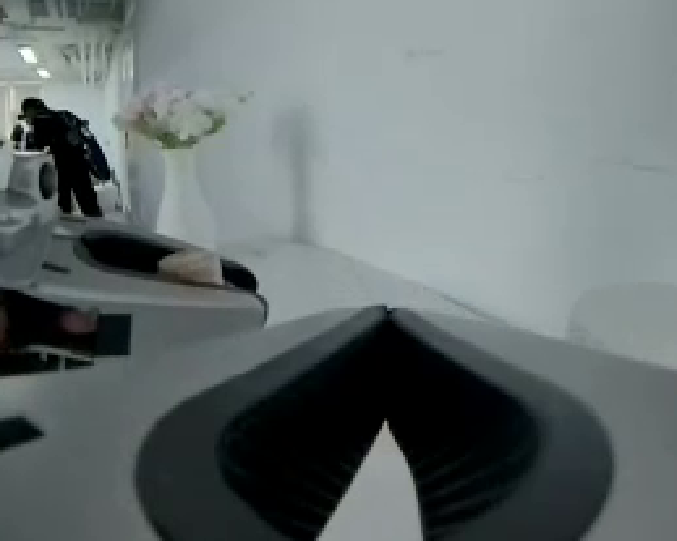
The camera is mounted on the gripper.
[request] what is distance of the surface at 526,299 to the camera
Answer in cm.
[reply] 42
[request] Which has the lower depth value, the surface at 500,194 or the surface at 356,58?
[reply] surface at 500,194
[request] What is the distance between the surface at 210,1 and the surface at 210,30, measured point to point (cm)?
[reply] 10
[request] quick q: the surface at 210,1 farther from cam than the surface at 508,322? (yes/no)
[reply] yes
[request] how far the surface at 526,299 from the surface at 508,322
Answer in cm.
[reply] 4
